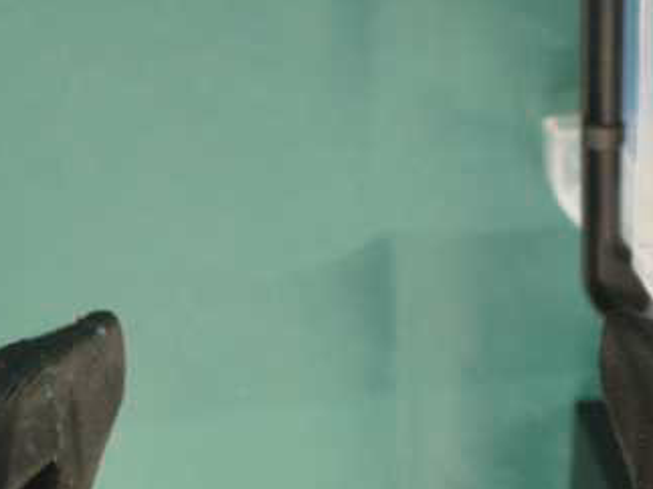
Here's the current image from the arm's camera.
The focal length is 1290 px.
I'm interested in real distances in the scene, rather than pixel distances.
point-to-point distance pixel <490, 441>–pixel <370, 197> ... 100mm.
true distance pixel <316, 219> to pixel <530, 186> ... 67mm.
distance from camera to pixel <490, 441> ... 435mm.
